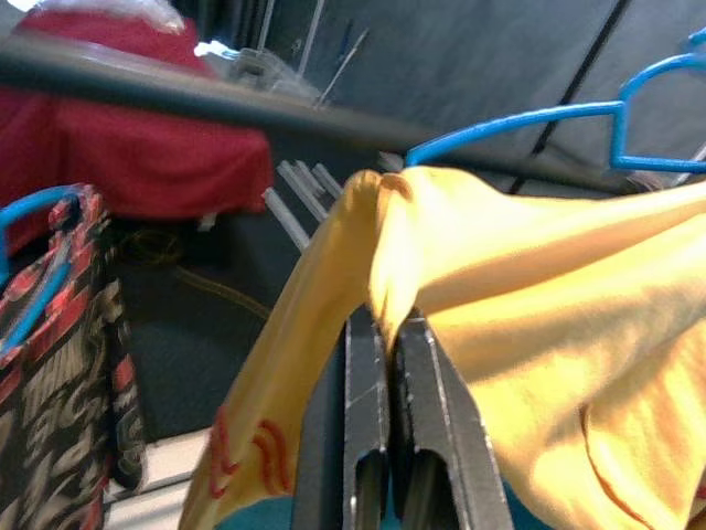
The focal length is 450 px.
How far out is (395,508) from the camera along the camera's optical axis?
0.234ft

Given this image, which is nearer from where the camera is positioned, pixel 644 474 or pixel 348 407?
pixel 348 407

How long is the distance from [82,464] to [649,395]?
45.4 cm

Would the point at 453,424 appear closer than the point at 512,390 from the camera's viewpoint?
Yes

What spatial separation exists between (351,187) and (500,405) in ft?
0.25

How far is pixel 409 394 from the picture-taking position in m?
0.07

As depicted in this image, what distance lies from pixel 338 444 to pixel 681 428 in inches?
6.19

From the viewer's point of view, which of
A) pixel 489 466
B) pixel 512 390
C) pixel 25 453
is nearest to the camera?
pixel 489 466

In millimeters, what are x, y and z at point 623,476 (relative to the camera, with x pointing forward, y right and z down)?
(152, 93, 73)

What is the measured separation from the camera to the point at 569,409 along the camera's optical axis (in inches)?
5.14

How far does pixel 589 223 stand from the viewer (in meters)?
0.13

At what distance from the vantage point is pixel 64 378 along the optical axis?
0.35 meters

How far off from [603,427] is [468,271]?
0.288 ft

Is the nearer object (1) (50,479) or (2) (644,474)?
(2) (644,474)

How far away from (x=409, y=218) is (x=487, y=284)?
2.7 centimetres

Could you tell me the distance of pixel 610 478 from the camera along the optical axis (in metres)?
0.15

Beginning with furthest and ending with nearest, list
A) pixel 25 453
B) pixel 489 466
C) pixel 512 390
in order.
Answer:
1. pixel 25 453
2. pixel 512 390
3. pixel 489 466

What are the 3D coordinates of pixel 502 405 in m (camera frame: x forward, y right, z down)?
(0.120, 0.040, 0.038)

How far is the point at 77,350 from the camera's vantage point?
1.188 feet

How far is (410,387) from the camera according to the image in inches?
2.99

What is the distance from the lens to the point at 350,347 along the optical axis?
0.08 meters

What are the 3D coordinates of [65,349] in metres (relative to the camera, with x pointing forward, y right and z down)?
(0.340, -0.220, 0.065)
